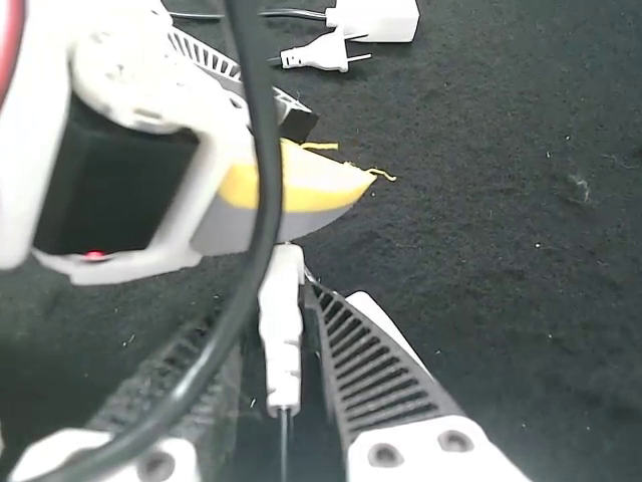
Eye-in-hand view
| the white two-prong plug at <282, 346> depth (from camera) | 11 centimeters |
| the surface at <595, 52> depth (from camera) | 30 centimeters |
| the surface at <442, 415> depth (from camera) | 8 centimeters |
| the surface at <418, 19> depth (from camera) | 31 centimeters |
